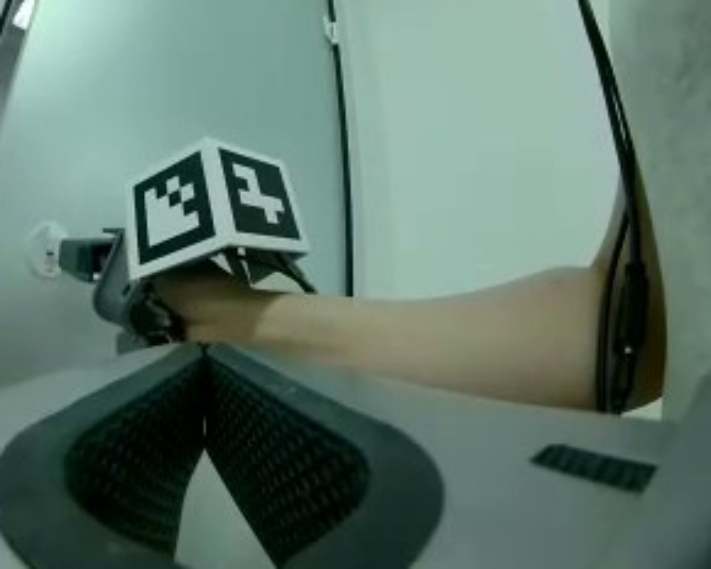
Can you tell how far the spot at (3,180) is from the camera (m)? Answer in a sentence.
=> In this image, the depth of the spot at (3,180) is roughly 0.257m.
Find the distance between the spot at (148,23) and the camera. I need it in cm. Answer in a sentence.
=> In this image, the depth of the spot at (148,23) is roughly 38.9cm.
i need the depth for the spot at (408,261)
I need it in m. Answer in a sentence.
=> Along the camera's viewing axis, the spot at (408,261) is 1.173m out.
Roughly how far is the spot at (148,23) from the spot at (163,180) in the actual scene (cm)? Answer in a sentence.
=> A straight line from the spot at (148,23) to the spot at (163,180) would be 42.4cm long.
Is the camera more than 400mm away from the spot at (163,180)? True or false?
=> False.
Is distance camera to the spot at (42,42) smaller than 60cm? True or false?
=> True.
